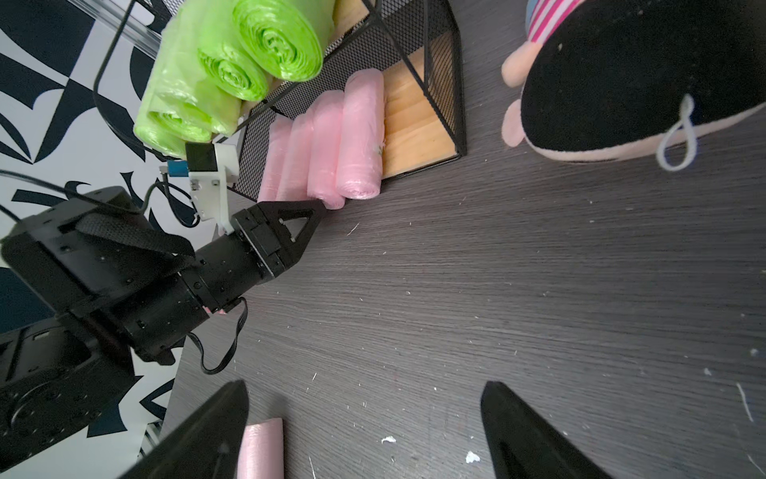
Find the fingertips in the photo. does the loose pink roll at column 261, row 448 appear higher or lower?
The loose pink roll at column 261, row 448 is lower in the photo.
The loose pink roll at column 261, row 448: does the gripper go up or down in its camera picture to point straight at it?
Down, in the camera frame.
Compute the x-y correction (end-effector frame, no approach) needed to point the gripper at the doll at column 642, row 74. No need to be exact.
About 13 cm to the right and 10 cm up.
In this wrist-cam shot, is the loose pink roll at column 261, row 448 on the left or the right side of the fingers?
For the loose pink roll at column 261, row 448, it's left.
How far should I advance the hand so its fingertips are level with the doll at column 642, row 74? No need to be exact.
9 cm from the fingertips.
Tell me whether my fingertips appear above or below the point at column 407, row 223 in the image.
The fingertips appear below the point at column 407, row 223 in the image.
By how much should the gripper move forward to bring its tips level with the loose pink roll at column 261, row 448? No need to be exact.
11 cm from the fingertips.
